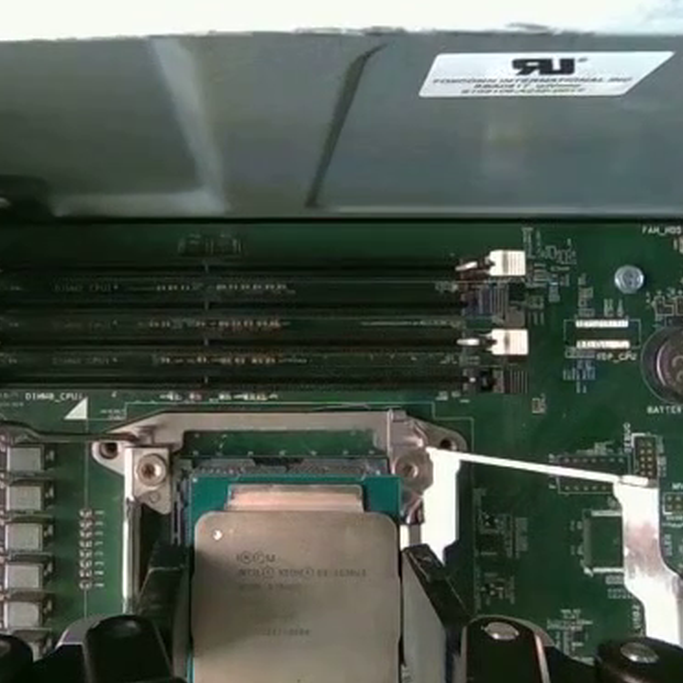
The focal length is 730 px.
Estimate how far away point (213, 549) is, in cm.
14.7
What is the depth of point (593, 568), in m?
0.20
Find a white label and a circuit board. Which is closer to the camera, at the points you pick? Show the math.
White label: pixel (463, 74), depth ≈ 9.9 cm
Circuit board: pixel (96, 329), depth ≈ 20.4 cm
Comparison: 9.9 < 20.4
Closer: white label
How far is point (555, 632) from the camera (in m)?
0.20
